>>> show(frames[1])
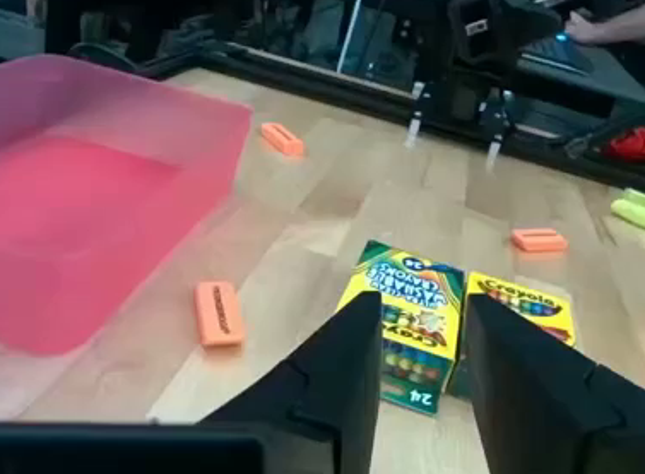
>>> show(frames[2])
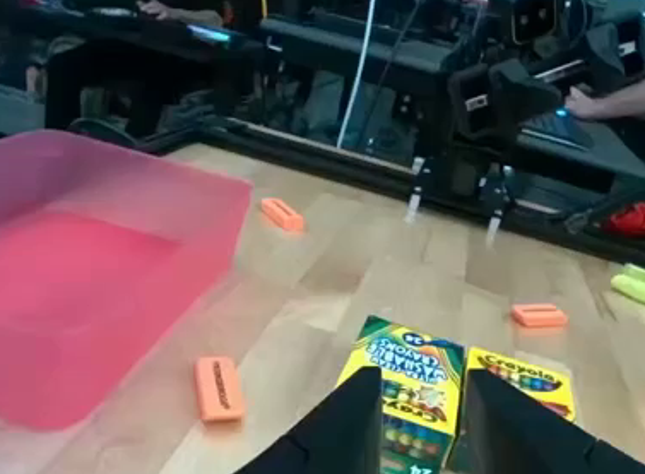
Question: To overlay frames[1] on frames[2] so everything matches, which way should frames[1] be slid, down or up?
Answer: down

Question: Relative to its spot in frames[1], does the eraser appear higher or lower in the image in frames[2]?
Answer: lower

